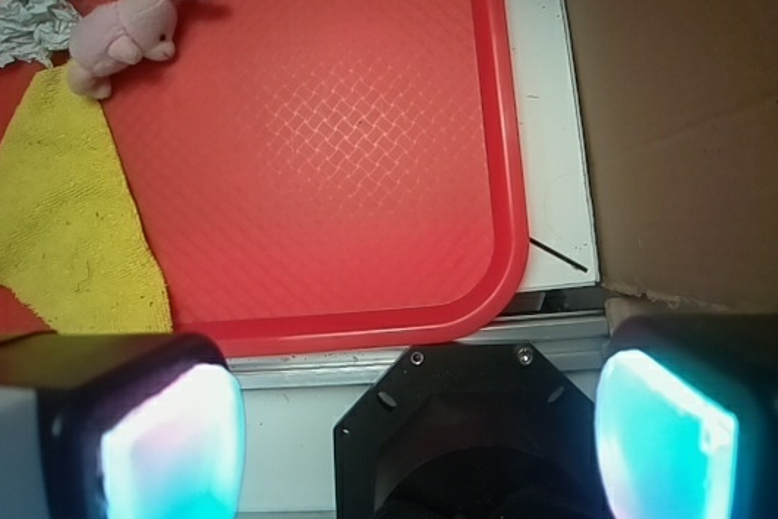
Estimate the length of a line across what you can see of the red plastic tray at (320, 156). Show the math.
Actual span ~ 25.1 cm
Edge pixels: (111, 127), (512, 82)
Span in the image = sqrt((512 - 111)**2 + (127 - 82)**2) = 404 px
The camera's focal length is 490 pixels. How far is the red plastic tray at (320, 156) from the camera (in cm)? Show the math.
Depth = focal length * actual span / span in the image = 490 * 25.1 / 404 = 30.4 cm
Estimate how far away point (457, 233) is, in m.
0.290
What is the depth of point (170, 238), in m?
0.296
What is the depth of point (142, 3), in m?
0.265
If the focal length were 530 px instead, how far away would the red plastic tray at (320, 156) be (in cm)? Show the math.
Depth = focal length * actual span / span in the image = 530 * 25.1 / 404 = 32.9 cm
